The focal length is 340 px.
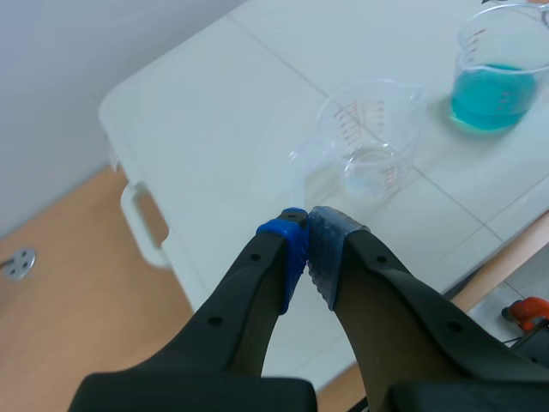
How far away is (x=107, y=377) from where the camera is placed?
0.155 feet

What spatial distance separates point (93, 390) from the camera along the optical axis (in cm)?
4.5

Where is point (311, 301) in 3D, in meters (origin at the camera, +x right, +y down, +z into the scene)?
(0.032, 0.084, 0.319)

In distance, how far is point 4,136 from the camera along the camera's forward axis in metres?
0.640

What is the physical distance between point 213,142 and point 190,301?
0.211 m

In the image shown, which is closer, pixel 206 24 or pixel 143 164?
pixel 143 164

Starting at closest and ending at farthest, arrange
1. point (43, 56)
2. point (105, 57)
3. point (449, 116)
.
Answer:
1. point (449, 116)
2. point (43, 56)
3. point (105, 57)

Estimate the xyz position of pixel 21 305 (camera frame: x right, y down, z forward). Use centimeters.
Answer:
(-51.6, 18.6, 67.4)

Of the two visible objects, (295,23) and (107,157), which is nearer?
(295,23)

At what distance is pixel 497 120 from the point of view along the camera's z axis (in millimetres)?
341

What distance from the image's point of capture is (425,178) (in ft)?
1.149

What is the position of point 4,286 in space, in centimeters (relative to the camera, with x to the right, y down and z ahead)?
(-57.7, 15.5, 70.6)

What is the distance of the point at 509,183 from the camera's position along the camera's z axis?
325mm

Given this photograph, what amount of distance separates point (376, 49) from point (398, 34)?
0.126 ft

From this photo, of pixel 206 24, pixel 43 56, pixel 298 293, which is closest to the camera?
pixel 298 293

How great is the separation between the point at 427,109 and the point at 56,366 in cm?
72.2

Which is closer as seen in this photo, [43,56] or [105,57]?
[43,56]

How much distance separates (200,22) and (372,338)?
2.570ft

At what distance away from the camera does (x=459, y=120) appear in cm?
36.3

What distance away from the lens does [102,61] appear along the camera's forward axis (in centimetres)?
65.1

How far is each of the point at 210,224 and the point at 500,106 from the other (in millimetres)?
322

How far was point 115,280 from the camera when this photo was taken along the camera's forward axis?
25.46 inches

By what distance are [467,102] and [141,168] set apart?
398 mm
